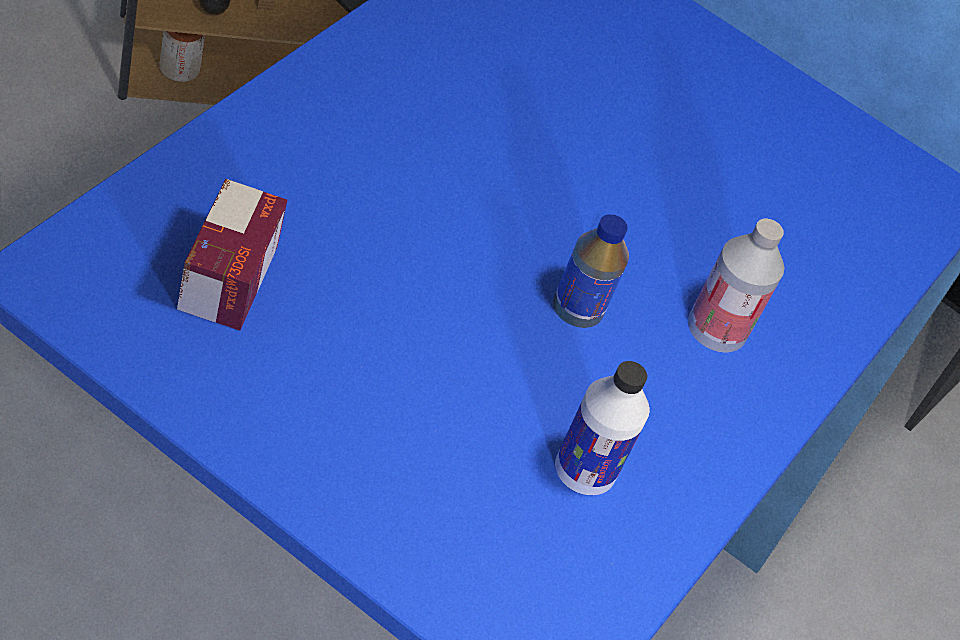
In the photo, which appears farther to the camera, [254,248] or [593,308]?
[593,308]

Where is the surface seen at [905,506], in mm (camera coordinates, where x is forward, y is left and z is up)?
(3044, -741, -325)

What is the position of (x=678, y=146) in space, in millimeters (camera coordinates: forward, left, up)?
(2127, -242, 211)

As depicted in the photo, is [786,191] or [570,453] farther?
[786,191]

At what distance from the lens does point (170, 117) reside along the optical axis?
10.581 feet

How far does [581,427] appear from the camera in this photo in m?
1.71

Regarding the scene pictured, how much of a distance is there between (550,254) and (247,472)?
1.531 ft

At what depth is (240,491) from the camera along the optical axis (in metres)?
1.67

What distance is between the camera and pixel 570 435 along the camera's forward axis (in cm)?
173.2

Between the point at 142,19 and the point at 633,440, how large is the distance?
5.665ft

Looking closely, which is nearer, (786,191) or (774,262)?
(774,262)

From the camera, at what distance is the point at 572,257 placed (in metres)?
1.86

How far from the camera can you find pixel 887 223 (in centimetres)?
212.7

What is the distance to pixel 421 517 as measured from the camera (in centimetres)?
169.8

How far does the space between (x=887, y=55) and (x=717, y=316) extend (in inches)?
20.02

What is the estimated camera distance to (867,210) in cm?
213.3

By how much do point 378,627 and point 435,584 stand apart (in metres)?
1.03
